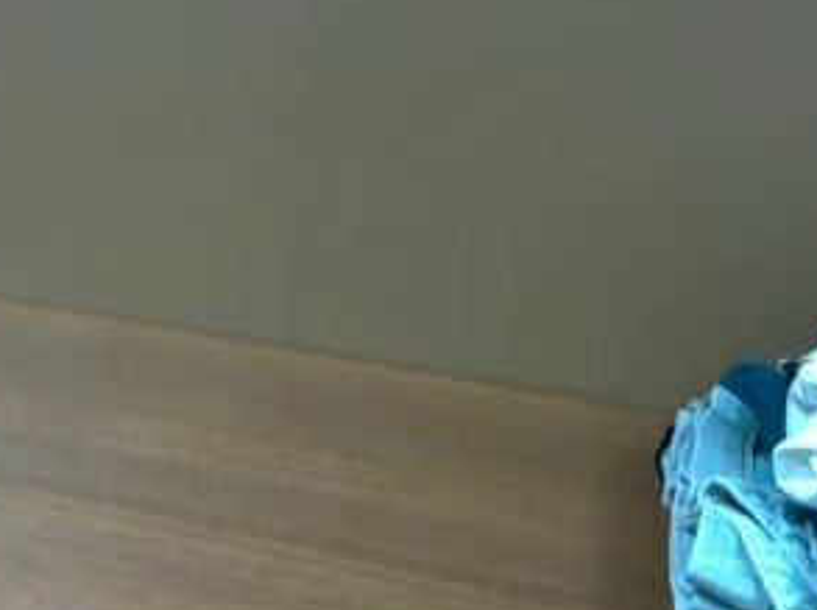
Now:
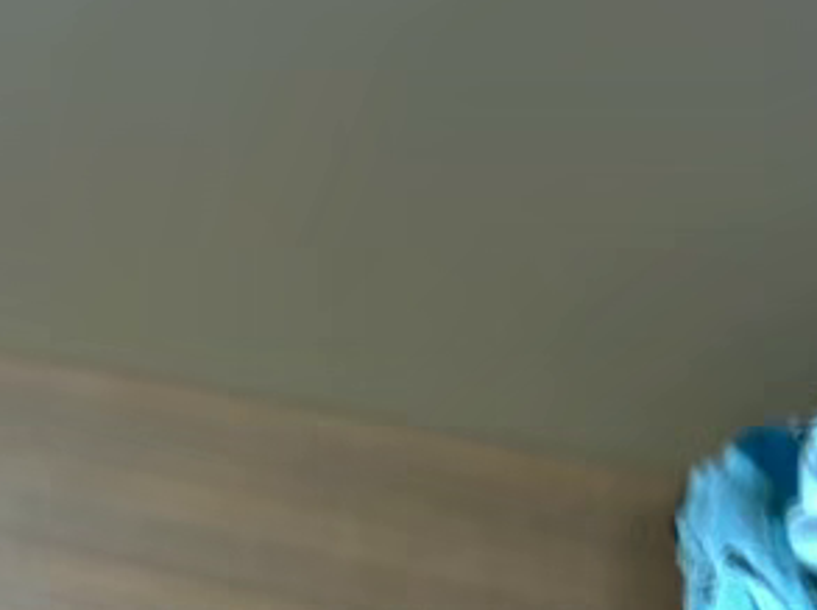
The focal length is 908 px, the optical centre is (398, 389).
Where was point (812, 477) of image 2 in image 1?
[799, 412]
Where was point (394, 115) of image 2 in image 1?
[376, 45]
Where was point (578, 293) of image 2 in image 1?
[564, 230]
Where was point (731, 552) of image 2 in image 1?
[717, 489]
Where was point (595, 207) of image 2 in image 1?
[582, 141]
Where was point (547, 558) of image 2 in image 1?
[531, 496]
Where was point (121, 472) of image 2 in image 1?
[100, 412]
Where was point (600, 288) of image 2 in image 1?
[587, 224]
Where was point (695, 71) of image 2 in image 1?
out of view
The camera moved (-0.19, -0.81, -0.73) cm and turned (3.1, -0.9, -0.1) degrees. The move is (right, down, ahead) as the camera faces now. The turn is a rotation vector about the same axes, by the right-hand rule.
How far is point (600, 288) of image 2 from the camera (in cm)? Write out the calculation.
Match in image 1: (587, 224)
Lens distortion: small
Without the rotation = (587, 224) rotated by (-3.1, 0.9, 0.1) degrees = (601, 274)
Shift in y = 274 - 288 = -14 px
Pixels from centre = 274 - 389 = -115 px
Depth = (focal length * move down - pixels from centre * move ahead) / shift = (908 * (-0.81) - (-115) * (-0.73)) / (-14) = (-735.48 - 83.95) / (-14) = -819.43 / (-14) = 58.5 cm
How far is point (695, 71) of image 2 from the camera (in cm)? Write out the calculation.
Match in image 1: out of view, so can't triangulate
Estimated depth ≈ 50.9 cm
